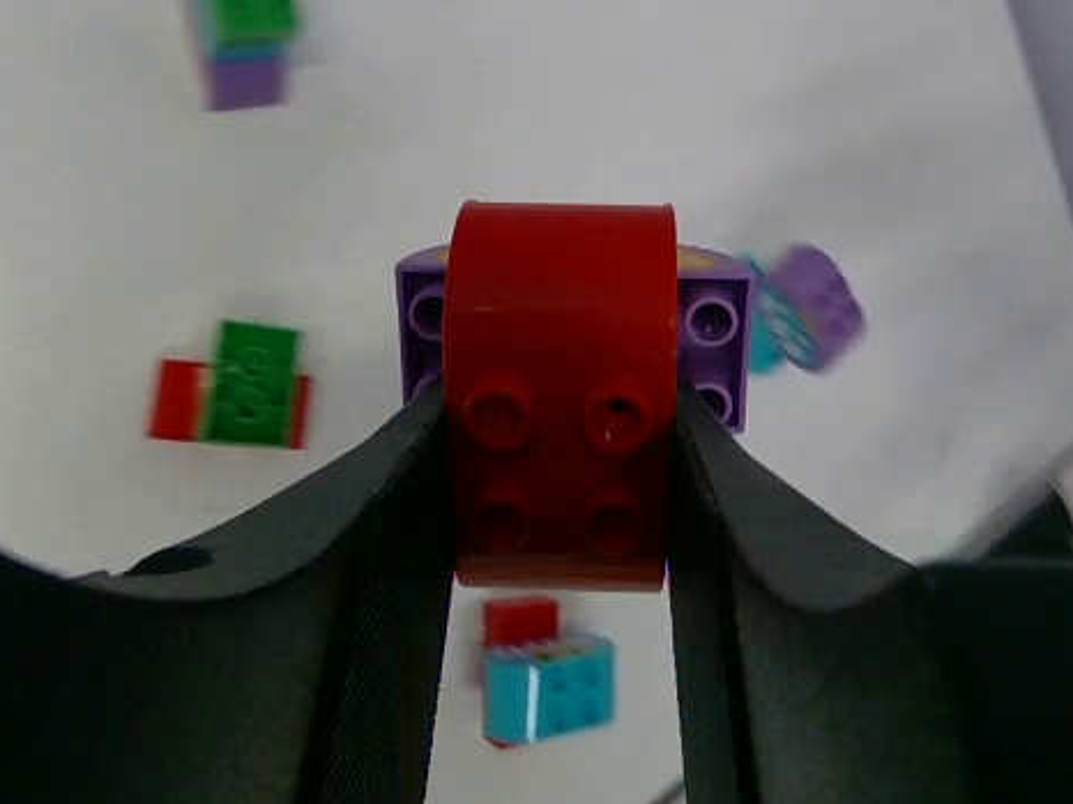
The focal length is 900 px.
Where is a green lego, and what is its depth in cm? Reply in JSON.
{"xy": [252, 408], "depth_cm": 34.8}
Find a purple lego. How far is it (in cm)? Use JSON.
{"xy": [811, 309], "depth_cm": 46.1}
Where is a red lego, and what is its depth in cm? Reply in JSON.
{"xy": [560, 293], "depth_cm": 12.2}
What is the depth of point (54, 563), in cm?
34.1
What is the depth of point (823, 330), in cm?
46.5
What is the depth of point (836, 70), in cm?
59.9
